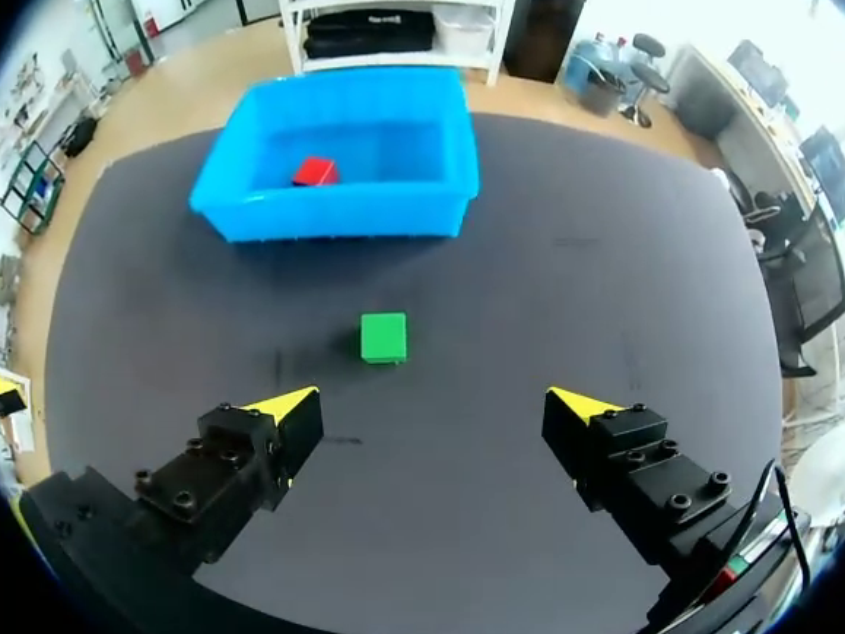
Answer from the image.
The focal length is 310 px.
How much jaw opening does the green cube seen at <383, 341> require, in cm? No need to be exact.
I'd put it at 3 cm.
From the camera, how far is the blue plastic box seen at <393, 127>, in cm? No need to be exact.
The camera is 31 cm from the blue plastic box seen at <393, 127>.
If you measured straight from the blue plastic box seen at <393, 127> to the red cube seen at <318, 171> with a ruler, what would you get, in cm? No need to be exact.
Straight line: 11 cm.
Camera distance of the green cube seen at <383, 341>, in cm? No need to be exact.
Estimated at 20 cm.
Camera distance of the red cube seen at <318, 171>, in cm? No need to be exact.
Approximately 24 cm.
